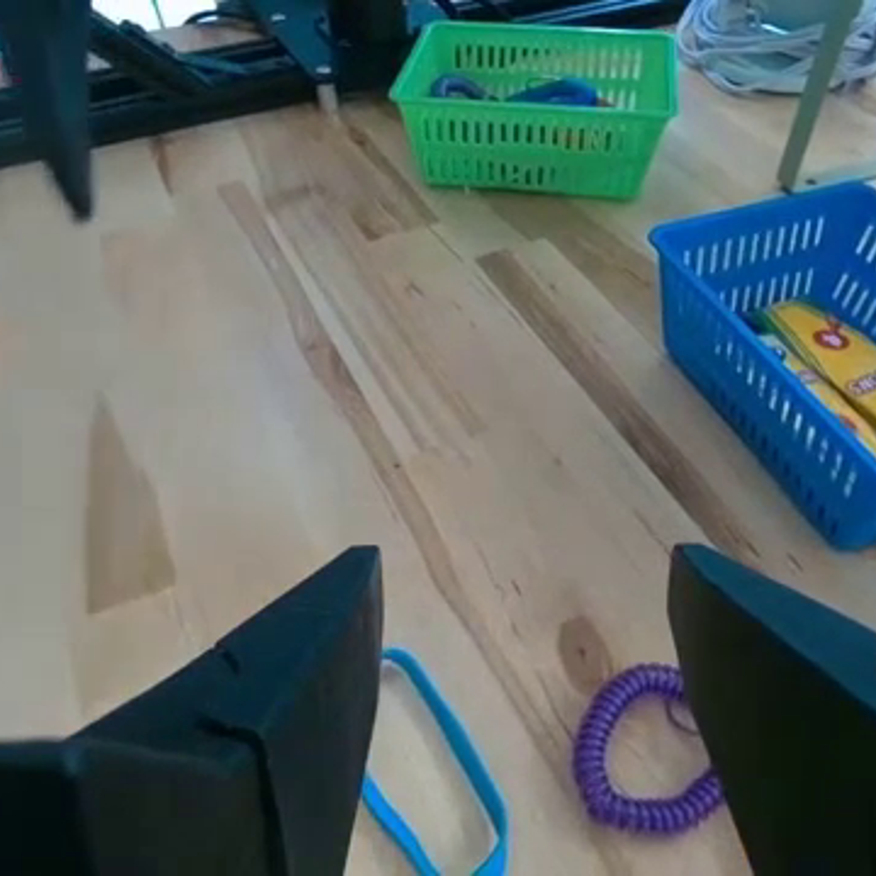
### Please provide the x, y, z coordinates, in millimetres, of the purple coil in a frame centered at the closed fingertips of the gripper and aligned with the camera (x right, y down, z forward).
44, 88, 111

